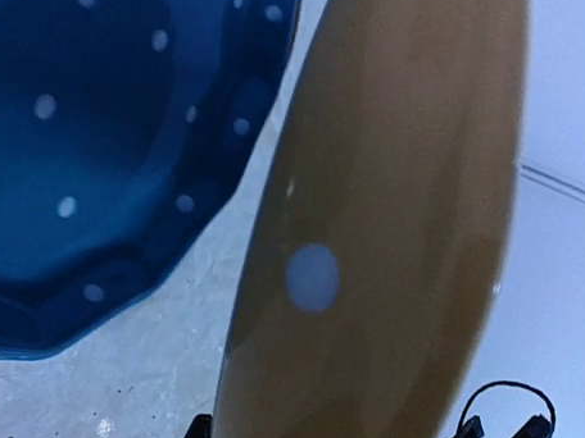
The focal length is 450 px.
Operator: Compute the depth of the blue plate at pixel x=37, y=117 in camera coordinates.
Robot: 10.2 cm
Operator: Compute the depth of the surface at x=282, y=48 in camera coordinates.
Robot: 18.4 cm
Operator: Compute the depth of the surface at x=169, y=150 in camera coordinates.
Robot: 16.5 cm
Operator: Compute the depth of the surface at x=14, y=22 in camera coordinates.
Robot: 8.5 cm
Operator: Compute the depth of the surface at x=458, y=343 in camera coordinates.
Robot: 4.6 cm
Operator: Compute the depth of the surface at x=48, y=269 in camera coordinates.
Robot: 12.2 cm
